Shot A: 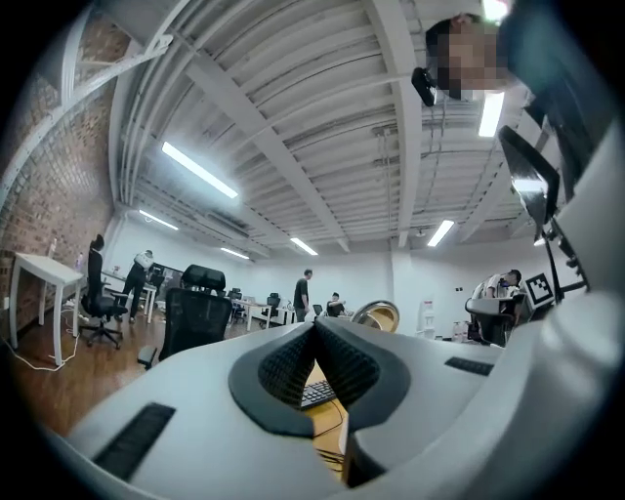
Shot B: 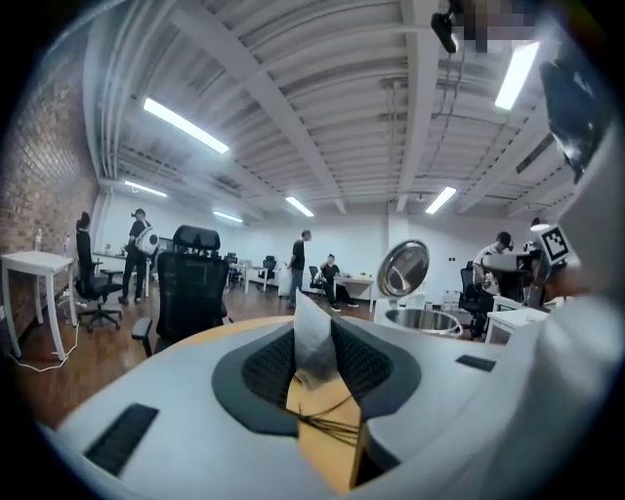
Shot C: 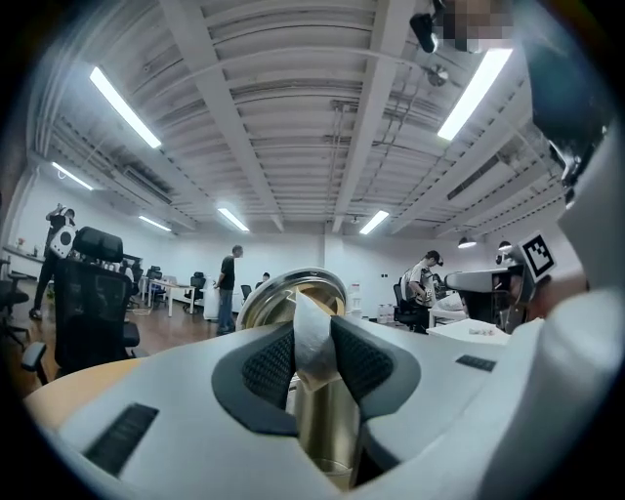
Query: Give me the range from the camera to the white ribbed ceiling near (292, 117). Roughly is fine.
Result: 1.4 m
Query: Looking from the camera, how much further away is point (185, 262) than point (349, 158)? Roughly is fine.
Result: 1.9 m
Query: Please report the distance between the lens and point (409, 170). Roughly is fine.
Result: 2.1 m
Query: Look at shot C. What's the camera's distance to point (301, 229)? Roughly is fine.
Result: 4.2 m
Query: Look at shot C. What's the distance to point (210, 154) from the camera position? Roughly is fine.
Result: 1.8 m
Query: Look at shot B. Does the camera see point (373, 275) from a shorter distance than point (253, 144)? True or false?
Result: false
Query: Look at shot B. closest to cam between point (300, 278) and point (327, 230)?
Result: point (300, 278)
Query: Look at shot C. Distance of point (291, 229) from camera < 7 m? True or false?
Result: true
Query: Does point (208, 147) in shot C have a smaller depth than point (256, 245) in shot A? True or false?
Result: true
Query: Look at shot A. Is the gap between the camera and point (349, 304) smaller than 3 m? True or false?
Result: false
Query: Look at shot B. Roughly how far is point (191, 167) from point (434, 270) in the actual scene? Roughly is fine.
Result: 6.2 m
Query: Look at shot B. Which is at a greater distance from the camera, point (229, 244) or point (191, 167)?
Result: point (229, 244)
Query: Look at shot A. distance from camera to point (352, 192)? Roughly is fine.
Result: 2.5 m
